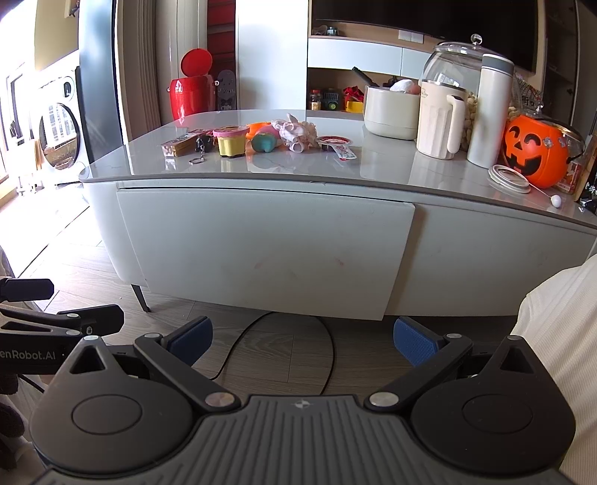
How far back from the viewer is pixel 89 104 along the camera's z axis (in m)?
1.154

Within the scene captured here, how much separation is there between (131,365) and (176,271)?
0.404 metres

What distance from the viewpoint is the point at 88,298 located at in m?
0.656

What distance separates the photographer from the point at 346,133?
0.533 meters

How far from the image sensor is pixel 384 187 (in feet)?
1.085

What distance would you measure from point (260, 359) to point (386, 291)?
0.308m

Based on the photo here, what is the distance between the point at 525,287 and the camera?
15.58 inches

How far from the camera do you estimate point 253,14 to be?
1201 mm

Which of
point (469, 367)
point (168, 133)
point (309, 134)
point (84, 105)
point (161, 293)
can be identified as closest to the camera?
point (469, 367)

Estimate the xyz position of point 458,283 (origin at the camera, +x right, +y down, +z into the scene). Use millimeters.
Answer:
(258, 55, 405)

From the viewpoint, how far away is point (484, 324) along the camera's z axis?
1.968 ft

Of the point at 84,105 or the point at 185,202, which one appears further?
the point at 84,105

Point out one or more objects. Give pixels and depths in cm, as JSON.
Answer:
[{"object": "closed drawer", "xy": [260, 253], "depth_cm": 39.8}, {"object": "worktop", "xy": [336, 174], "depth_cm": 33.8}]

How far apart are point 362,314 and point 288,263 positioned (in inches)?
6.22

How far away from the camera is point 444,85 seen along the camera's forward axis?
357 millimetres

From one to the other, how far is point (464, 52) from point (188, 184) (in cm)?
62.3

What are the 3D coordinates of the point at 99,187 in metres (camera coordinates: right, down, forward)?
(-0.338, -0.104, 0.368)

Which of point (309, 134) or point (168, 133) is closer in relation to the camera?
point (309, 134)
